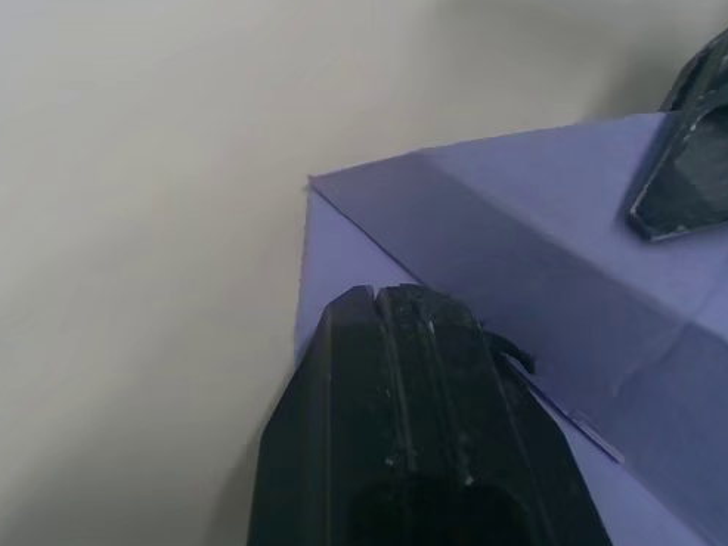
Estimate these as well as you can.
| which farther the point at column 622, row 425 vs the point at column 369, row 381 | the point at column 622, row 425 |
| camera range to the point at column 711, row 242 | 0.08 meters |
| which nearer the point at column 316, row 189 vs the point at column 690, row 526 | the point at column 690, row 526 |
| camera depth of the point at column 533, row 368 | 0.09 meters |
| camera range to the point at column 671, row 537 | 0.08 meters |
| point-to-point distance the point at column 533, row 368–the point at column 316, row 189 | 0.05 meters |
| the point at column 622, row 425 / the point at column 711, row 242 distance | 0.03 meters |
